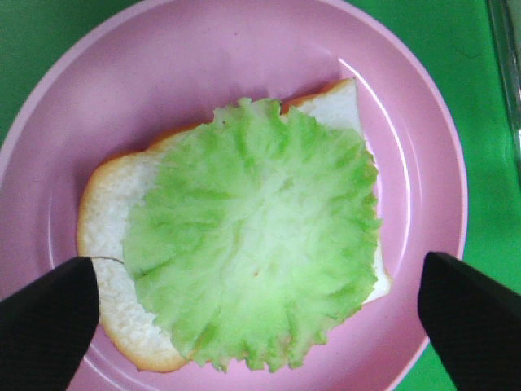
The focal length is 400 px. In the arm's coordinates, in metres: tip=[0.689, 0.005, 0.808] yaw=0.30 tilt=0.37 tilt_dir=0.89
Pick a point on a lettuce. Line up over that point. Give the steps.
Lettuce: pixel (252, 252)
Where the gripper would land: (219, 234)
Error right in the picture: about 0.015 m
Error up in the picture: about -0.009 m
Picture right, in the arm's axes = (cos(yaw), sin(yaw)) = (cos(0.30), sin(0.30)) = (0.955, 0.296)
Picture up, in the arm's axes = (-sin(yaw), cos(yaw)) = (-0.296, 0.955)
Move = error right * picture right + error up * picture up = 0.015 * (0.955, 0.296) + (-0.009) * (-0.296, 0.955) = (0.017, -0.004) m
Target = tip + move = (0.689, 0.005) + (0.017, -0.004) = (0.706, 0.001) m
Length of the move = sqrt(0.017^2 + (-0.004)^2) = 0.017 m
Lined up before moving (within 0.02 m)? 0.017 < 0.02, so yes
